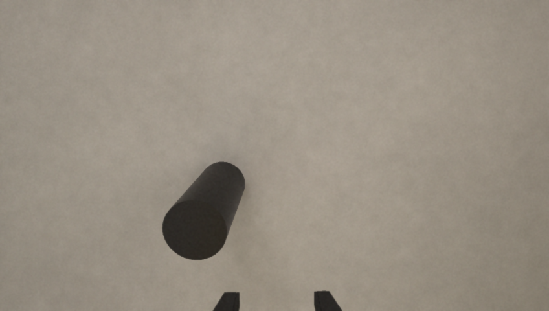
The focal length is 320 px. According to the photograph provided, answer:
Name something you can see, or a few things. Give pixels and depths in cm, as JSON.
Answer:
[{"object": "cylinder", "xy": [204, 212], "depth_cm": 15.0}]

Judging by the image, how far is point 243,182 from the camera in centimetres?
21.3

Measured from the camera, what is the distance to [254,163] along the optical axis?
218 mm

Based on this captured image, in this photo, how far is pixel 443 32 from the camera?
0.196 meters

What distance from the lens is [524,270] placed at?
0.230m

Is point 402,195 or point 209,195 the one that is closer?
point 209,195

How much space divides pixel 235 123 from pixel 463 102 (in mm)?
146

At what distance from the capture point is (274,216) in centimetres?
22.6

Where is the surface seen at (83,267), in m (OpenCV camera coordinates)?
(-0.142, 0.083, 0.240)

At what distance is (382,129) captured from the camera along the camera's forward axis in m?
0.210

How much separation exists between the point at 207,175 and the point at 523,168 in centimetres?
20.4

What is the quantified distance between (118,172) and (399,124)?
191mm

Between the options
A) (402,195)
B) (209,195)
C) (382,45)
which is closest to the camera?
(209,195)

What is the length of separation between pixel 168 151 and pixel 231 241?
7.8cm

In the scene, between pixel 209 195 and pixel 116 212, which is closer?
pixel 209 195

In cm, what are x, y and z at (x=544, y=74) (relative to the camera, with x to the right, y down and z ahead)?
(16.7, -5.0, 19.9)

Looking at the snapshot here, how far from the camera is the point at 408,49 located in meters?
0.198

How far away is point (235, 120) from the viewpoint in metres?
0.211
